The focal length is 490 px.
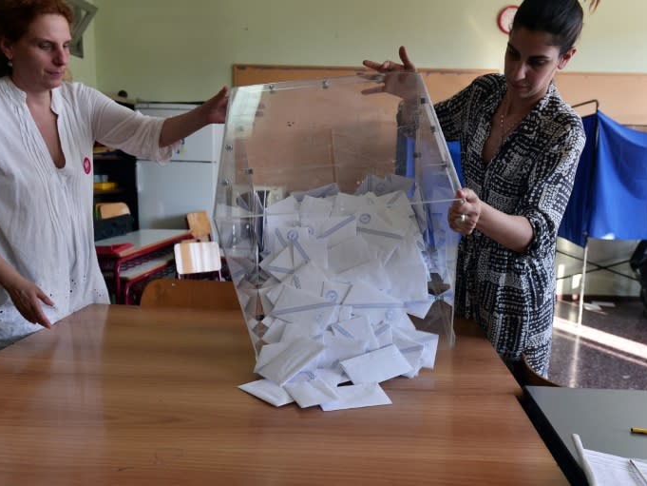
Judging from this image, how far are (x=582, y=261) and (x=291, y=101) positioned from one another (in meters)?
3.56

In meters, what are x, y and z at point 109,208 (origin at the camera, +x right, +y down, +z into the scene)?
(-1.41, -0.23, 3.23)

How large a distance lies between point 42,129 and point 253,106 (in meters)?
0.50

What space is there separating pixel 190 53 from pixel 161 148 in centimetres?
323

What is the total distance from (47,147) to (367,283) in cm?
80

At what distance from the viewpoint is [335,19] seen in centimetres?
403

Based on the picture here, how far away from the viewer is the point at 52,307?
113 cm

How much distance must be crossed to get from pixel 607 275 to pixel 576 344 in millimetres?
1462

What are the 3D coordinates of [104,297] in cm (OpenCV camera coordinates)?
(-58, 14, 130)

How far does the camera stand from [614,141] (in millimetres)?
3217

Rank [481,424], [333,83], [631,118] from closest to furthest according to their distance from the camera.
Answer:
[481,424] → [333,83] → [631,118]

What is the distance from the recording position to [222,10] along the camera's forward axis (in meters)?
4.07

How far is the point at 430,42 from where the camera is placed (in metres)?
4.01

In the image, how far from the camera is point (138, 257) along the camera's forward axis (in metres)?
2.97

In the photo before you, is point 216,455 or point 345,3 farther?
point 345,3

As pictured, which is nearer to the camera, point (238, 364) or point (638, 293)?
point (238, 364)

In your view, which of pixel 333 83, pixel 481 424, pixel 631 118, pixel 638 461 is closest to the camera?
pixel 638 461

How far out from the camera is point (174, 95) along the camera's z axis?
420 cm

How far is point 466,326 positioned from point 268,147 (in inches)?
23.7

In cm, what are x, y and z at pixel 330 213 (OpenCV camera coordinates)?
(1, -6, 94)

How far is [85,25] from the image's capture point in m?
3.98

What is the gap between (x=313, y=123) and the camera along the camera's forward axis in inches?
45.4

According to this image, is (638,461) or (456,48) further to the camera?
(456,48)
